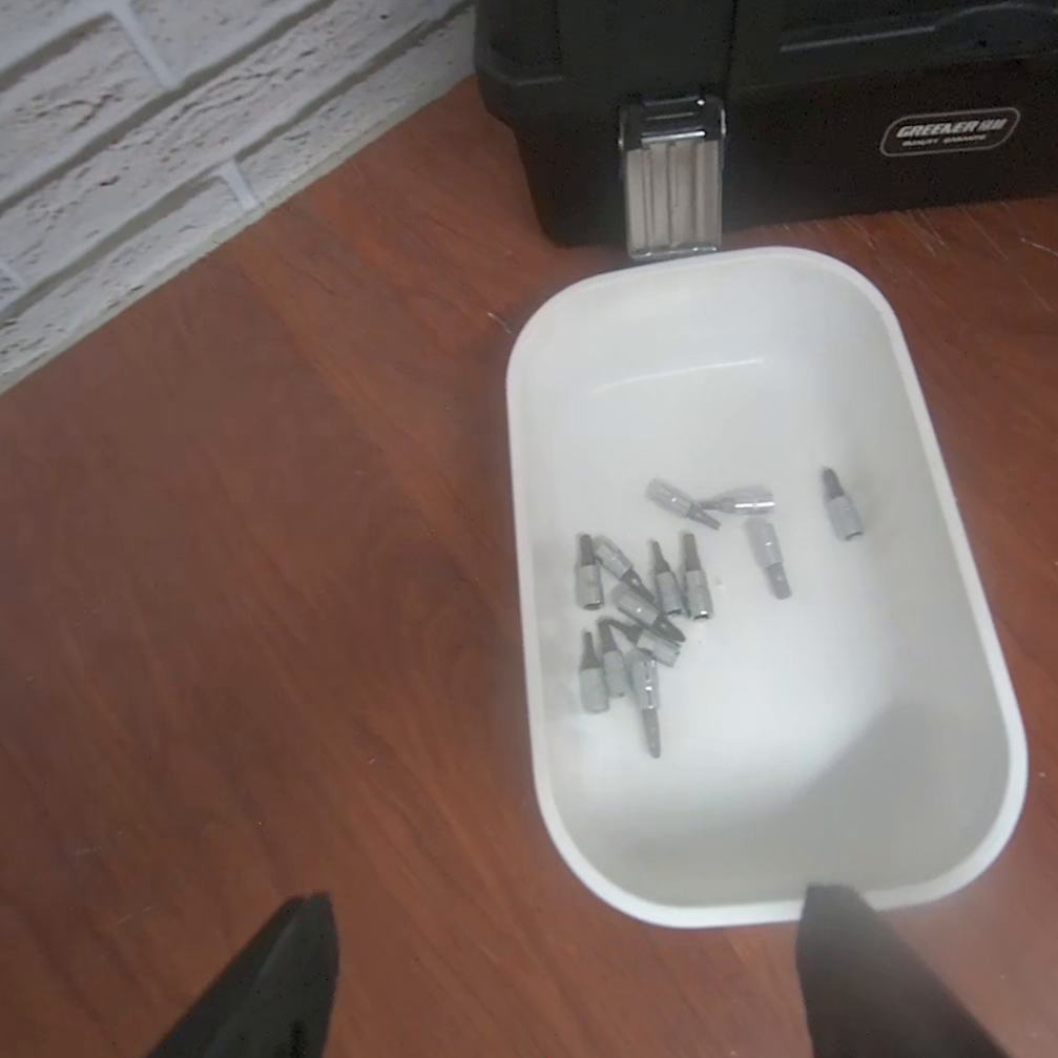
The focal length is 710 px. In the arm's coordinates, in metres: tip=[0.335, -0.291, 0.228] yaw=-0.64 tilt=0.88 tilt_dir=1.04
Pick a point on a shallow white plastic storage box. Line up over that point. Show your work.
Shallow white plastic storage box: pixel (710, 373)
Going straight down, the gripper lands at: (640, 858)
Gap right in the picture ≈ 0.044 m
Gap up in the picture ≈ 0.212 m
Picture right, in the arm's axes = (cos(yaw), sin(yaw)) = (cos(-0.64), sin(-0.64)) = (0.802, -0.597)
Picture up, in the arm's axes = (-sin(yaw), cos(yaw)) = (0.597, 0.802)
Move = gap right × picture right + gap up × picture up = 0.044 × (0.802, -0.597) + 0.212 × (0.597, 0.802) = (0.162, 0.144) m
New position = tip + move = (0.335, -0.291) + (0.162, 0.144) = (0.497, -0.147) m
Length of the move = √(0.162² + 0.144²) = 0.217 m
Lined up already (within 0.02 m)? 0.217 ≥ 0.02, so no
